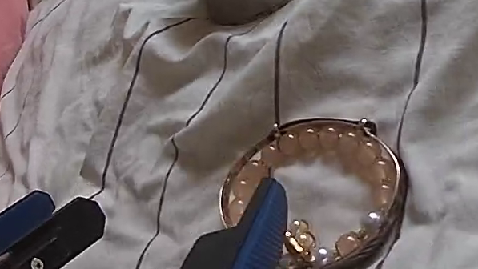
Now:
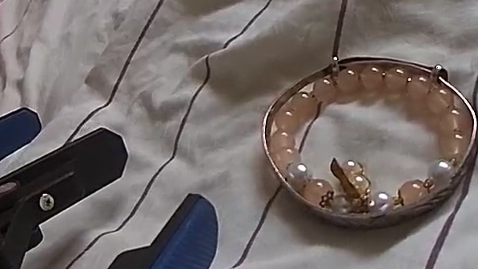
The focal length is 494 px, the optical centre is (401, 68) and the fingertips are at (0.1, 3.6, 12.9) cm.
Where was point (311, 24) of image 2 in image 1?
[252, 95]
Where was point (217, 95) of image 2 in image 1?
[186, 171]
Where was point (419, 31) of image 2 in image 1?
[349, 85]
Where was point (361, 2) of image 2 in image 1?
[292, 66]
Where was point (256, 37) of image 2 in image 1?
[208, 113]
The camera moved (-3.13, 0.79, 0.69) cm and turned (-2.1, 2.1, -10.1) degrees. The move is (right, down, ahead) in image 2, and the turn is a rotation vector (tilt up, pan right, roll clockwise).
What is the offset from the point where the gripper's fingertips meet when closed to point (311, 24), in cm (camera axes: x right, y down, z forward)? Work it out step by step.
Match in image 1: (252, 95)
Lens distortion: small
Corrected for the turn = (252, 95) rotated by (2.1, -2.1, 10.1) degrees = (231, 49)
Parallax in x = 231 - 311 = -80 px
Pixels from centre = 231 - 401 = -170 px
Depth = (focal length * move right - pixels from centre * move ahead) / parallax = (494 * (-3.13) - (-170) * 0.69) / (-80) = (-1546.22 - (-117.3)) / (-80) = -1428.92 / (-80) = 17.9 cm
Right of the camera = (x - centre x) * depth / focal length = (311 - 401) * 17.9 / 494 = -3.3 cm
Down from the camera = (y - centre y) * depth / focal length = (24 - 68) * 17.9 / 494 = -1.6 cm
Offset = (right, down, depth) - fingertips = (-3.3, -1.6, 17.9) - (0.1, 3.6, 12.9) = (-3.4, -5.2, 5.0) cm
Between the fingers? no
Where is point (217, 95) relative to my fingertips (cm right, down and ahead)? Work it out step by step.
Match in image 1: (186, 171)
Lens distortion: too large to triangulate
Depth ~ 17.7 cm
Right of the camera ~ -6.9 cm
Down from the camera ~ 1.0 cm
Offset = (right, down, depth) - fingertips = (-6.9, 1.0, 17.7) - (0.1, 3.6, 12.9) = (-7.0, -2.6, 4.8) cm
Between the fingers? no
